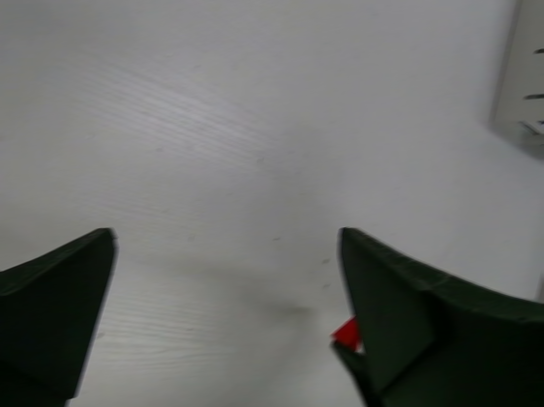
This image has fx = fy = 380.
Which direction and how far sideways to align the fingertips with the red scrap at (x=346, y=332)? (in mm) 100 right
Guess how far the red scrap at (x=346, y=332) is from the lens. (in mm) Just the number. 330
